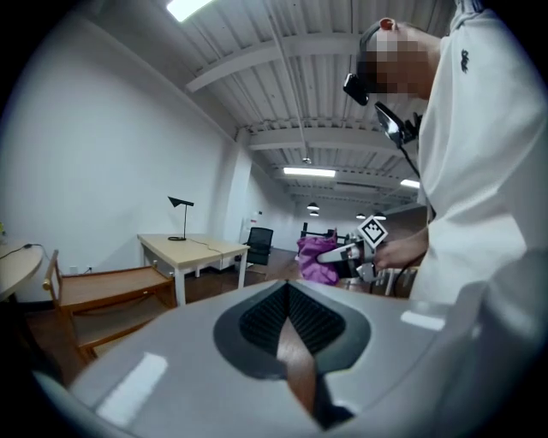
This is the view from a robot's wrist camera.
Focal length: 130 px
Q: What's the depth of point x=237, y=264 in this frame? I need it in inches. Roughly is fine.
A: Somewhere near 94 in.
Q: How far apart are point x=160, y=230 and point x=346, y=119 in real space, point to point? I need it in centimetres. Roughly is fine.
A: 297 cm
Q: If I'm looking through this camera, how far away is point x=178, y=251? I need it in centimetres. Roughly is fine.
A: About 88 cm from the camera.
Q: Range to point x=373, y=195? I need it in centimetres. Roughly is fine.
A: It's 381 cm away.
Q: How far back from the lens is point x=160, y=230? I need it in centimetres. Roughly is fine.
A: It's 125 cm away.
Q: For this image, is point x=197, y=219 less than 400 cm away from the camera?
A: yes
